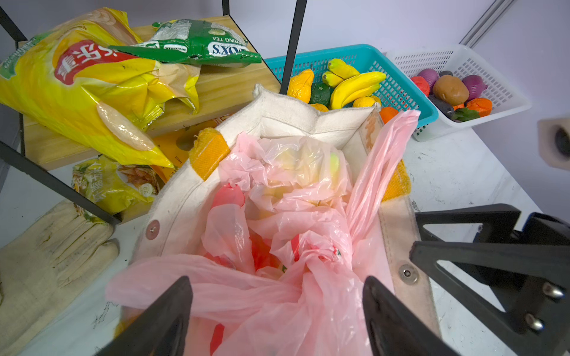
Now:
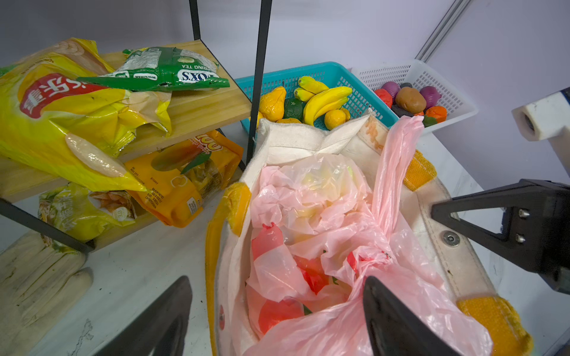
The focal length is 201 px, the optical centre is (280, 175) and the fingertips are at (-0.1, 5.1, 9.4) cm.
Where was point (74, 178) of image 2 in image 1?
[105, 149]
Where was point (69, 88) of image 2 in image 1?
[101, 55]
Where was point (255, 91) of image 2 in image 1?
[286, 72]
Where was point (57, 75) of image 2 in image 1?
[89, 42]
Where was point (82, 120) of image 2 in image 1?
[113, 90]
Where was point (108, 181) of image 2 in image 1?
[136, 155]
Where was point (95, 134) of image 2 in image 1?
[125, 106]
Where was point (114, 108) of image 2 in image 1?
[144, 79]
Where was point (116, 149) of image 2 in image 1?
[144, 124]
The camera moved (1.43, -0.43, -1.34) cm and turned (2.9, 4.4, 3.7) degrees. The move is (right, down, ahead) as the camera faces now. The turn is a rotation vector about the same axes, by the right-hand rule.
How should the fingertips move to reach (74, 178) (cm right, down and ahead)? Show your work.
Match in image 1: (105, 149)
Lens distortion: small
Without the rotation = (105, 149) rotated by (-2.9, -4.4, -3.7) degrees = (76, 170)
Disparity in y = 170 - 178 = -8 px, too small to triangulate
Depth by eye: about 17.7 cm
Right of the camera = (x - centre x) * depth / focal length = (74 - 280) * 17.7 / 201 = -18.1 cm
Down from the camera = (y - centre y) * depth / focal length = (178 - 175) * 17.7 / 201 = 0.3 cm
From the fingertips = (right, down, depth) - fingertips = (-18.1, 0.3, 17.7) - (-0.1, 5.1, 9.4) = (-18.0, -4.8, 8.3) cm
Between the fingers? no
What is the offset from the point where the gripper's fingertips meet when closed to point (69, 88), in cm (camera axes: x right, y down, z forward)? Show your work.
Match in image 1: (101, 55)
Lens distortion: small, but non-square pixels can throw off triangulation
Depth by eye: about 16.8 cm
Right of the camera: about -17.7 cm
Down from the camera: about -6.9 cm
From the fingertips = (right, down, depth) - fingertips = (-17.7, -6.9, 16.8) - (-0.1, 5.1, 9.4) = (-17.6, -12.0, 7.4) cm
Between the fingers? no
